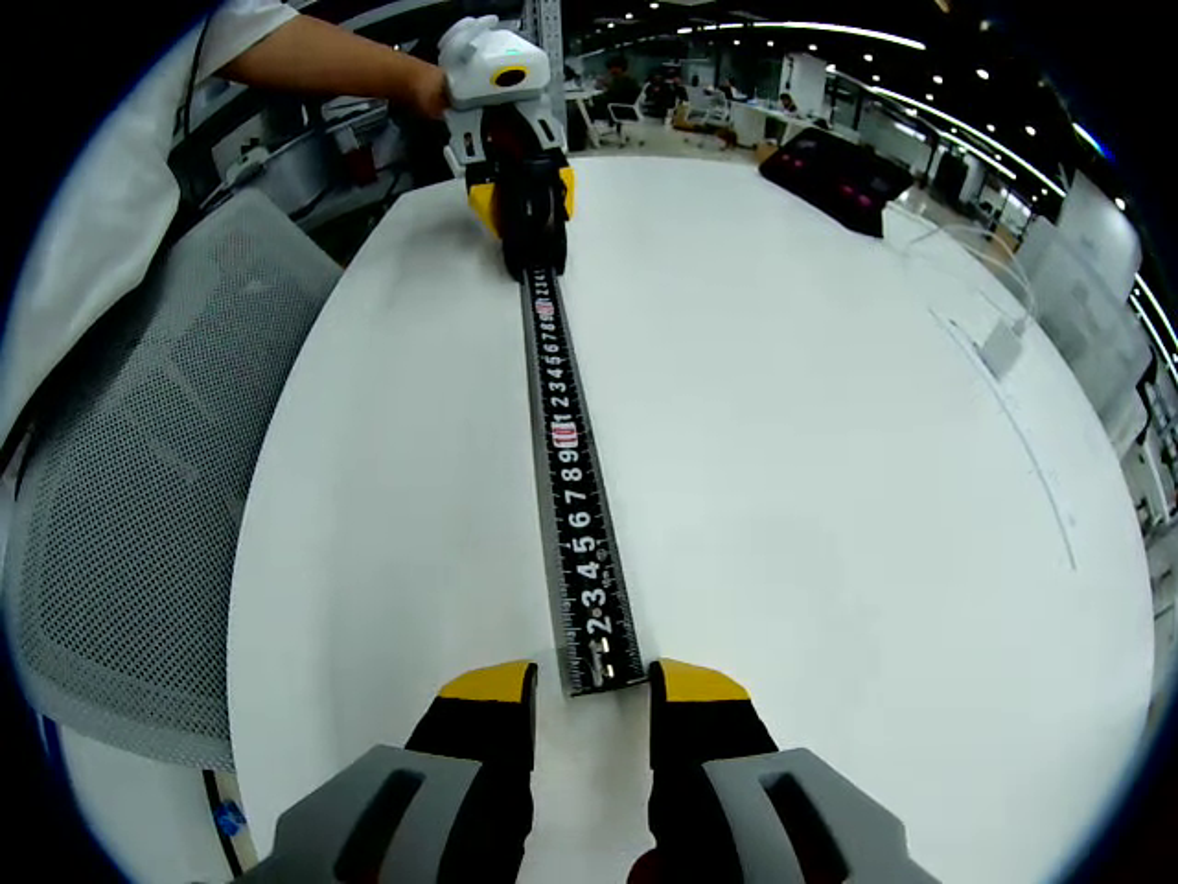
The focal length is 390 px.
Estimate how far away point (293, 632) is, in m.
0.124
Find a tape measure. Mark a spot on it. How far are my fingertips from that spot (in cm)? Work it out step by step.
Where the fingertips would meet: at (606, 645), depth ≈ 12.5 cm
Tape measure: at (599, 654), depth ≈ 12.0 cm
Forward = object depth - fingertip depth = 12.0 - 12.5 = -0.5 cm
Right of the fingertips ≈ -0.3 cm
Down from the fingertips ≈ 0.1 cm
Distance = √(forward² + right² + down²) = √((-0.5)² + (-0.3)² + 0.1²) = 0.6 cm
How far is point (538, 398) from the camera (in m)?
0.186
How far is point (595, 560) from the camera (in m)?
0.141
